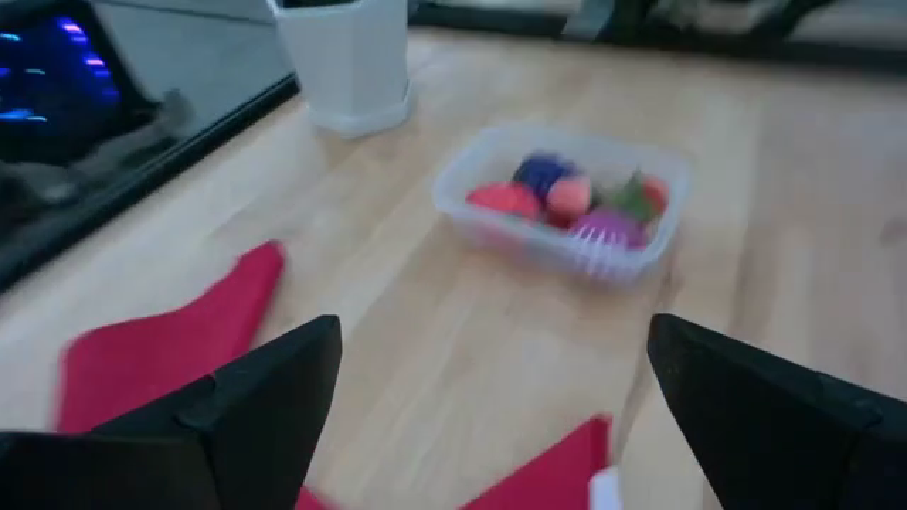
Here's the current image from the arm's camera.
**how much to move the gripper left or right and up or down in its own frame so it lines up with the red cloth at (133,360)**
left: 23.4 cm, then down: 11.7 cm

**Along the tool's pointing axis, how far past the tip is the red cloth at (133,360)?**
about 17.4 cm

